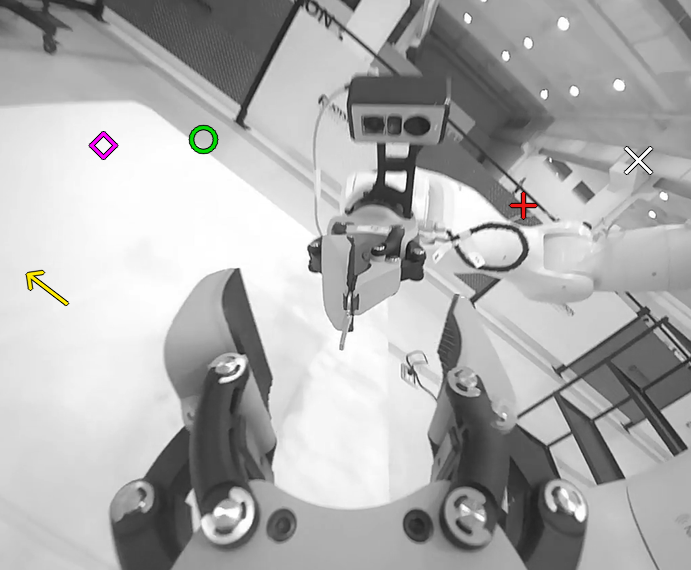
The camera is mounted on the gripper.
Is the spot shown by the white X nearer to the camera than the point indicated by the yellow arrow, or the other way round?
the point indicated by the yellow arrow
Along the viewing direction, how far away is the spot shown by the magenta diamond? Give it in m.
0.43 metres
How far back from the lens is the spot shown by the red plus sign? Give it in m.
3.08 metres
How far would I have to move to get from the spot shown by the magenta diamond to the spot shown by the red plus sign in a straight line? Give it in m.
3.39 metres
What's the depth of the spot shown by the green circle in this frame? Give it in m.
2.31 metres
